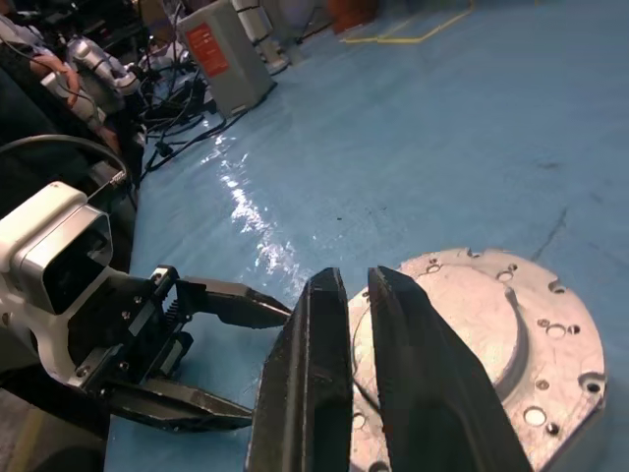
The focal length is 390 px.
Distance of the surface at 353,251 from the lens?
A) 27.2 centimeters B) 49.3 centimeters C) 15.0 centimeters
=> A
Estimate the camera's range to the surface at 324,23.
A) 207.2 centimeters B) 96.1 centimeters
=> B
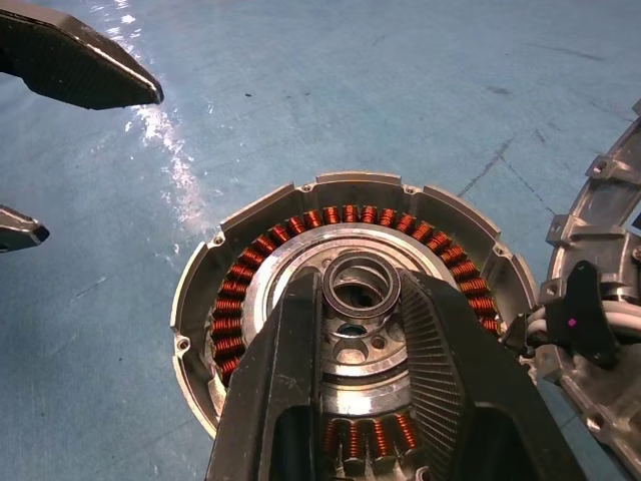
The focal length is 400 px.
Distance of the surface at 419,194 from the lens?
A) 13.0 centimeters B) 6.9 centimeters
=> A
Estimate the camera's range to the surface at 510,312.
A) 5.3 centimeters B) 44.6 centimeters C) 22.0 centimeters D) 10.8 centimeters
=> D
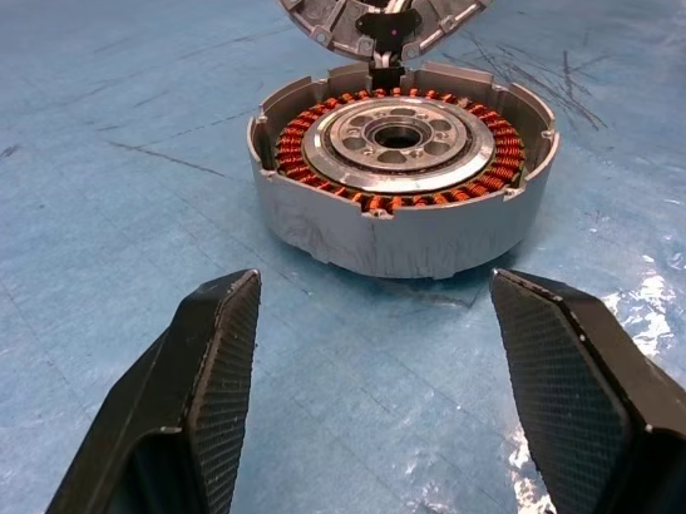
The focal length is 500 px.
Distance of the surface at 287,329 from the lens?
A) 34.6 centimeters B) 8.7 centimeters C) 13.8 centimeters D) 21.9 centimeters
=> C
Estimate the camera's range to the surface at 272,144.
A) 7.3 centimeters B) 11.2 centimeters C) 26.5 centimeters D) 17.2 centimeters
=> D
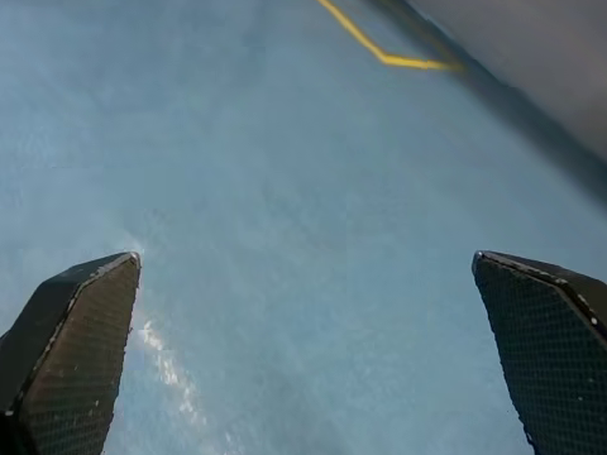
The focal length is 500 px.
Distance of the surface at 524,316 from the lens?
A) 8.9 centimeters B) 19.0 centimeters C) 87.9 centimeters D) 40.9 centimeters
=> A
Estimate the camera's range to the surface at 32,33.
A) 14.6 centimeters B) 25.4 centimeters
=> B
